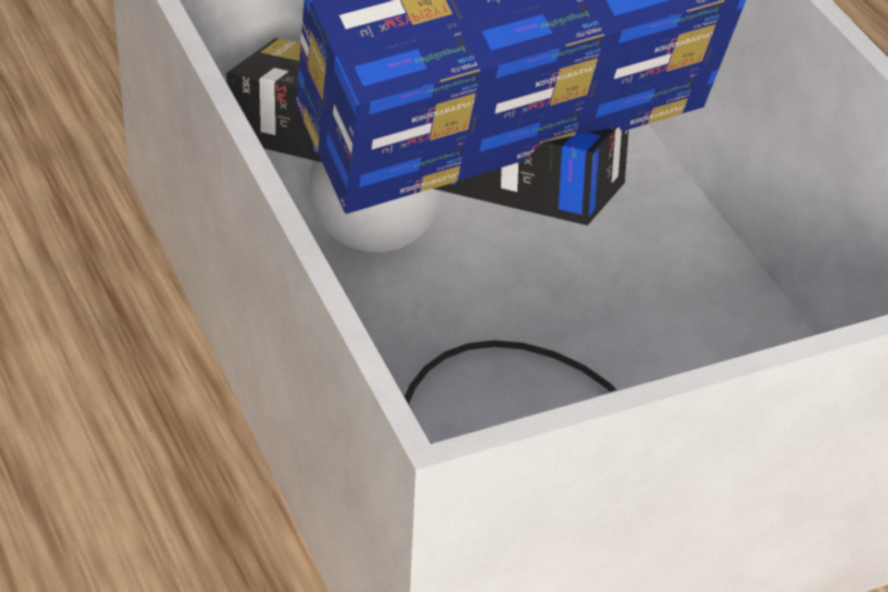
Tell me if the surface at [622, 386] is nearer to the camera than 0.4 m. no
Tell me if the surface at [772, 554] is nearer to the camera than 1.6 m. yes
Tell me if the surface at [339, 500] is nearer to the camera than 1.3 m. yes
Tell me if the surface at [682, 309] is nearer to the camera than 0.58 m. no
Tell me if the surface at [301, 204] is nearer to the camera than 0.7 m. no
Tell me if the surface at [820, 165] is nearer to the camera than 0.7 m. no
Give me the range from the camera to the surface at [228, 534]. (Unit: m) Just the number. 0.908
